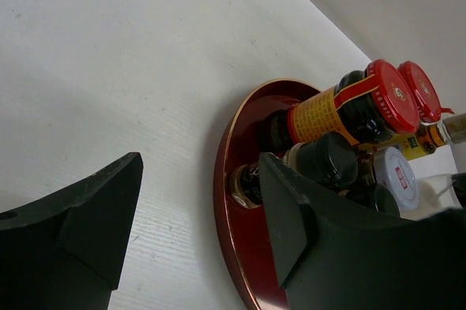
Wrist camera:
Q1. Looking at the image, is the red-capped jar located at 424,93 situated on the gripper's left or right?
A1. Confirmed: right.

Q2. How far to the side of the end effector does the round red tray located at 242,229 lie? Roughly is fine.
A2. Something like 3 cm right.

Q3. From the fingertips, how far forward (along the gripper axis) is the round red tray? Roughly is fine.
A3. 2 cm or so.

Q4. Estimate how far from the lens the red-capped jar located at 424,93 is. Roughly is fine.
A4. It's 29 cm away.

